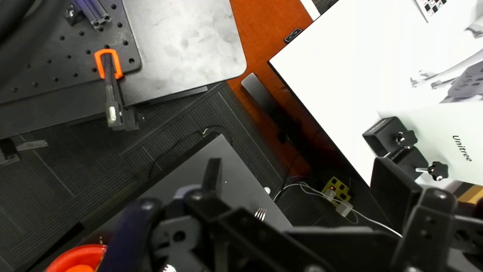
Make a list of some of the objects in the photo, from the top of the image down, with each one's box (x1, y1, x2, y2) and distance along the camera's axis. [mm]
1. black perforated metal plate: [0, 0, 142, 104]; 481 mm
2. orange clamp: [94, 49, 123, 79]; 493 mm
3. yellow power strip: [321, 176, 351, 207]; 1420 mm
4. white power adapter: [324, 189, 336, 202]; 1421 mm
5. white power adapter: [336, 201, 353, 217]; 1403 mm

